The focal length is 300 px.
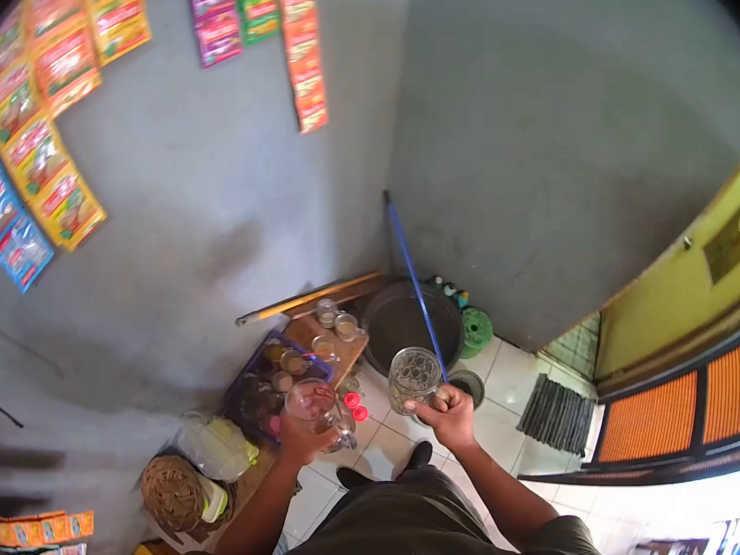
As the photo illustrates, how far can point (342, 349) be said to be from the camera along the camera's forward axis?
1.058 meters

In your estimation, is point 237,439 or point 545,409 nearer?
point 237,439

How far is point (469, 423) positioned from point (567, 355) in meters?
1.768

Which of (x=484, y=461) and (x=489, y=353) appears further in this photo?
(x=489, y=353)

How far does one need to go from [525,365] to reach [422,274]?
0.880 meters

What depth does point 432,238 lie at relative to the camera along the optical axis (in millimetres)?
1400

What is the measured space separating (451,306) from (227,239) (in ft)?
3.711

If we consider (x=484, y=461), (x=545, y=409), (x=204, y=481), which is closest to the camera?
(x=484, y=461)

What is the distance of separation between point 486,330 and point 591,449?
1152mm

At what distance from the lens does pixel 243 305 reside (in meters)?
0.777

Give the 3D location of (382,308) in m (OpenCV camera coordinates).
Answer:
(0.066, 0.162, 1.551)

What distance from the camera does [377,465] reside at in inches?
50.23

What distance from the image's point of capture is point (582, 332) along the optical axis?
5.889 ft

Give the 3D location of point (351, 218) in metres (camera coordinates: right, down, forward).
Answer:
(-0.075, -0.241, 1.188)

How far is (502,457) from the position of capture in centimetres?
130.0

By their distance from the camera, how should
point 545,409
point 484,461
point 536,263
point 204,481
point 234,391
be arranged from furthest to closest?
point 545,409
point 536,263
point 234,391
point 204,481
point 484,461

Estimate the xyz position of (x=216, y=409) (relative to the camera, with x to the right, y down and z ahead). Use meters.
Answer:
(-0.560, 0.474, 0.884)

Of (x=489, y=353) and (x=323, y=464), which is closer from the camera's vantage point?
(x=323, y=464)

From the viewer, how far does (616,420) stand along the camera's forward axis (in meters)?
1.172

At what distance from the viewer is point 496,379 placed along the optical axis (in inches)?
60.51

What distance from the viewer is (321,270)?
1.170 m

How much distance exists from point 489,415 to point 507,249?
936mm

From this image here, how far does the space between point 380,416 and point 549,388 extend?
1.099 meters
